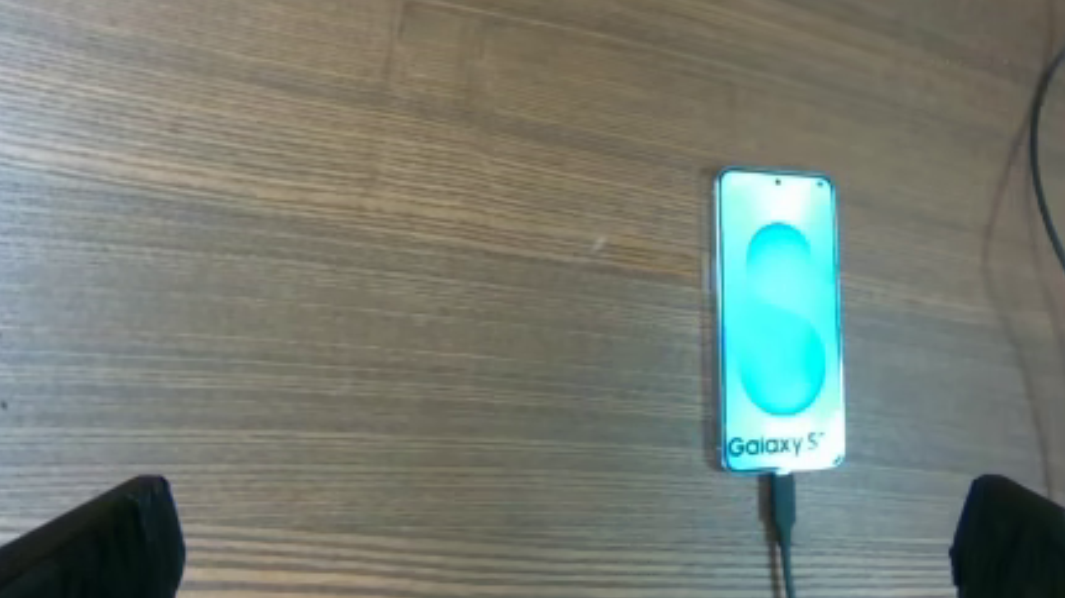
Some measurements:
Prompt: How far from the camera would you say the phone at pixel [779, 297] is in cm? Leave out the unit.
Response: 39.3

